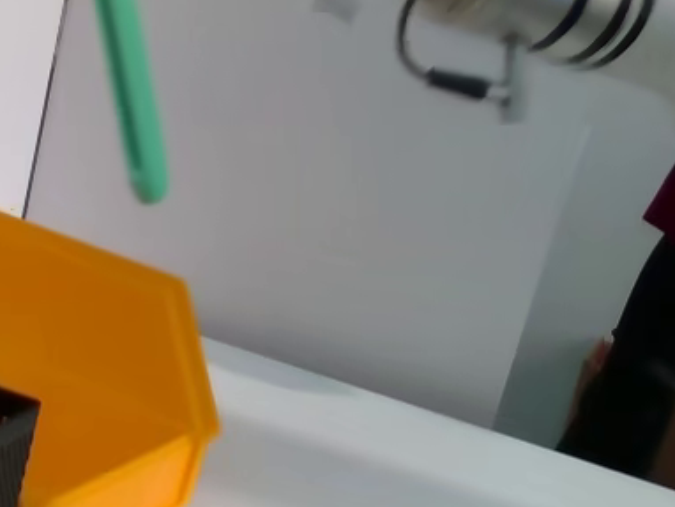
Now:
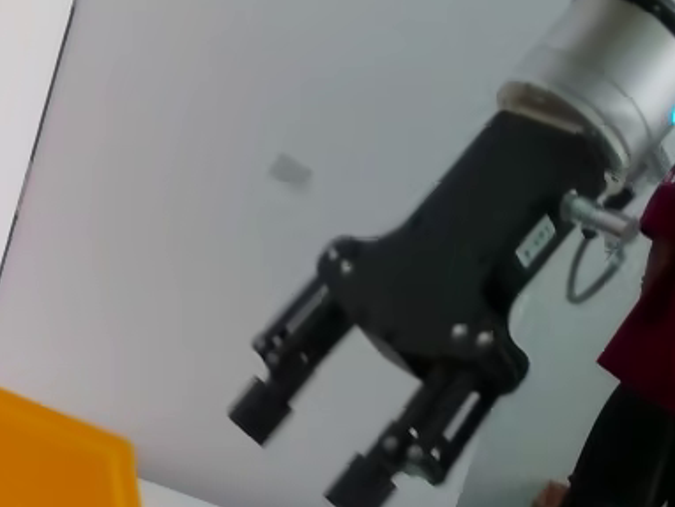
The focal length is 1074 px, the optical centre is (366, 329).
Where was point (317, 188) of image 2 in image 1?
[366, 24]
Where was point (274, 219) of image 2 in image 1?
[322, 60]
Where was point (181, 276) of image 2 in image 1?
[227, 123]
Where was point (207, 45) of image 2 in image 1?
out of view
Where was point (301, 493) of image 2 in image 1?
[356, 350]
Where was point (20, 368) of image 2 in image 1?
[68, 223]
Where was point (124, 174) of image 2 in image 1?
[164, 15]
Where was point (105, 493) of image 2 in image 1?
[164, 336]
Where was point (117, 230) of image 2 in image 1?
[159, 76]
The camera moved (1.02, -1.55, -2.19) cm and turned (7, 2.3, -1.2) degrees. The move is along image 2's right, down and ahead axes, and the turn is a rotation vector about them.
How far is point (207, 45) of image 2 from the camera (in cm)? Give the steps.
Same point in image 1: out of view, so can't triangulate
Depth by eye: about 82.1 cm
